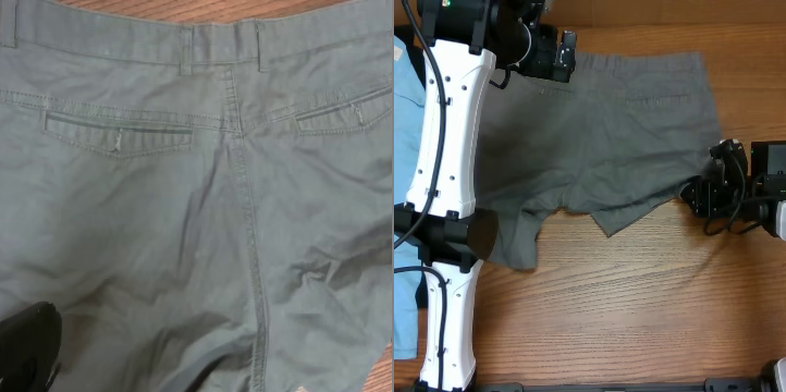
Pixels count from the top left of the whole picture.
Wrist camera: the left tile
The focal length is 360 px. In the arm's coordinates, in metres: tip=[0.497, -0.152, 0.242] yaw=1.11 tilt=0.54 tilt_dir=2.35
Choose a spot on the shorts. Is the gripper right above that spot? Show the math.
Shorts: pixel (229, 196)
Where the gripper would land: (179, 246)
Offset right in the image ≈ 0.048 m
Offset up in the image ≈ 0.049 m
Image right, in the arm's axes = (cos(yaw), sin(yaw)) = (cos(1.11), sin(1.11)) = (0.445, 0.896)
Image up, in the arm's axes = (-sin(yaw), cos(yaw)) = (-0.896, 0.445)
Move = offset right * image right + offset up * image up = 0.048 * (0.445, 0.896) + 0.049 * (-0.896, 0.445) = (-0.023, 0.065) m
Goal = tip + move = (0.497, -0.152) + (-0.023, 0.065) = (0.474, -0.087) m
Distance to move = sqrt((-0.023)^2 + 0.065^2) = 0.069 m
Lined up (within 0.02 m)? 0.069 >= 0.02, so no
